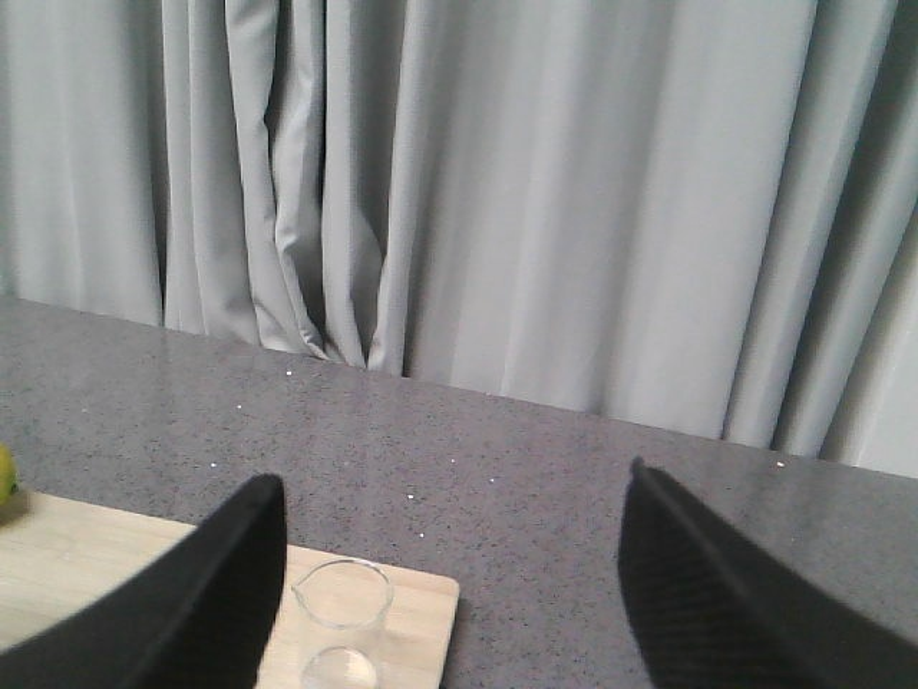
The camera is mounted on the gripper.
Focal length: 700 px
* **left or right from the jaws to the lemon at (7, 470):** left
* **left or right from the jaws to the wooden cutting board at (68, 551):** left
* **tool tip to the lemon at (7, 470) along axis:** 29.8 cm
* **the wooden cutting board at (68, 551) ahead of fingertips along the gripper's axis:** 26.9 cm
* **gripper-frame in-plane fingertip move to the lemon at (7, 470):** left: 28.8 cm / down: 17.3 cm
